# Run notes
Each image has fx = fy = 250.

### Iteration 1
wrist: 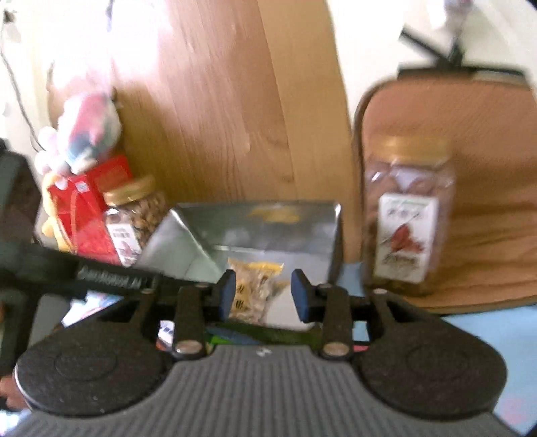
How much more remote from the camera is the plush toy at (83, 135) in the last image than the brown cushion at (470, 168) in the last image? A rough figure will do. Approx. 0.11 metres
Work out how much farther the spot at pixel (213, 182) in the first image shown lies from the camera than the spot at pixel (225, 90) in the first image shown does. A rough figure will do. Approx. 0.09 metres

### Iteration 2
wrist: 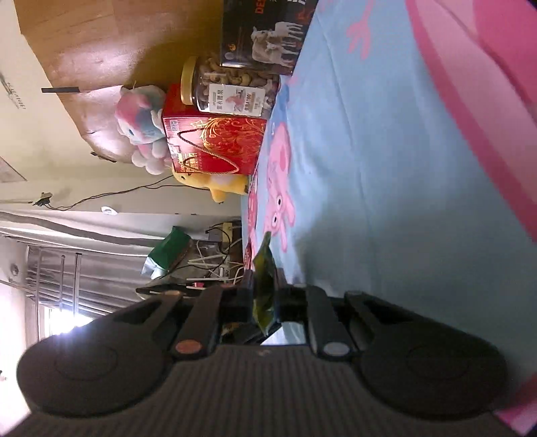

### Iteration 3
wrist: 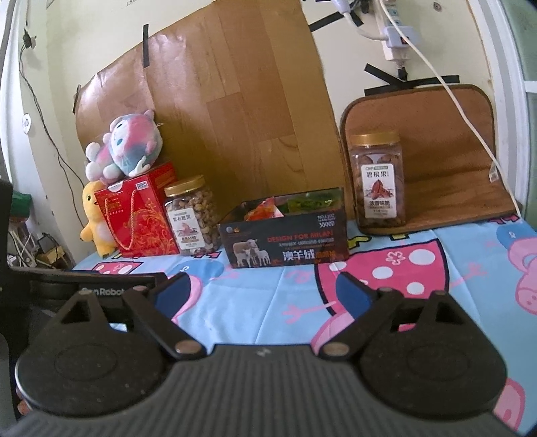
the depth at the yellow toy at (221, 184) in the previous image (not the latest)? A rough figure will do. Approx. 0.67 metres
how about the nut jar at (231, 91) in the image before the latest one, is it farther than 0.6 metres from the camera No
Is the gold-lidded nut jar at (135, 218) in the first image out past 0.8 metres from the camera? No
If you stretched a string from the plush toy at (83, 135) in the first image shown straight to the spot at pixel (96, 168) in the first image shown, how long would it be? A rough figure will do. Approx. 0.07 metres
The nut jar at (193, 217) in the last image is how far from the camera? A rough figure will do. Approx. 0.48 metres
